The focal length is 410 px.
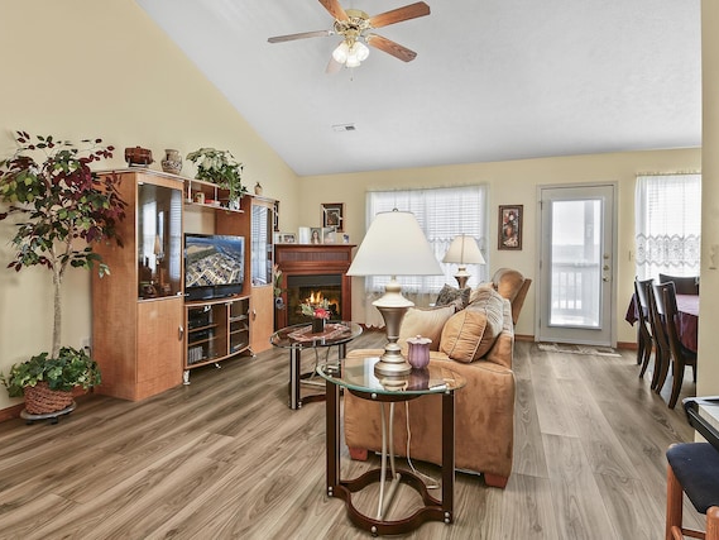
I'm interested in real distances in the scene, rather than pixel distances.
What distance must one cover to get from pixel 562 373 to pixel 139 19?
5.29m

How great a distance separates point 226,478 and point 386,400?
42.1 inches

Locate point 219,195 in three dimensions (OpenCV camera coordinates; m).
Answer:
(-1.52, -0.81, 4.39)

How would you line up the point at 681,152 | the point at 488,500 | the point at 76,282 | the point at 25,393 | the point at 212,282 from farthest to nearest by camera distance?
the point at 681,152, the point at 212,282, the point at 76,282, the point at 25,393, the point at 488,500

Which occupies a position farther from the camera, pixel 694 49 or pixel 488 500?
pixel 694 49

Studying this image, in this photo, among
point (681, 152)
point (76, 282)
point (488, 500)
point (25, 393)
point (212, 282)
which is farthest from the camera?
point (681, 152)

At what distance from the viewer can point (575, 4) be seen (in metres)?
3.17

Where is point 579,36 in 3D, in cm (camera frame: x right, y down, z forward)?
(183, -195, 346)

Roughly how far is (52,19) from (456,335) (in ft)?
12.3

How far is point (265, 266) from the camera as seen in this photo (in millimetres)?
4885

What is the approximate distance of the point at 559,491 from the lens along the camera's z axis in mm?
2049

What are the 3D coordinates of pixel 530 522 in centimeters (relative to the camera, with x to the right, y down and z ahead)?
(74, 110, 180)

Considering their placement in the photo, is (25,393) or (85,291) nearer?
(25,393)

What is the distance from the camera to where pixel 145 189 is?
10.8 ft

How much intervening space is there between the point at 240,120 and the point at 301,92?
104 cm

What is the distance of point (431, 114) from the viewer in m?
4.77

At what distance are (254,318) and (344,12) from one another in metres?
3.17

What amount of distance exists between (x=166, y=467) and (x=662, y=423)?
10.6 feet

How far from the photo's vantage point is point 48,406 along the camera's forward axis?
276cm

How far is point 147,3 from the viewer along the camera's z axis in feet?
12.4

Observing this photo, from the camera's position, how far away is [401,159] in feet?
19.1

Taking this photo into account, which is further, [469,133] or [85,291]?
[469,133]

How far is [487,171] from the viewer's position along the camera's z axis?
5650 mm
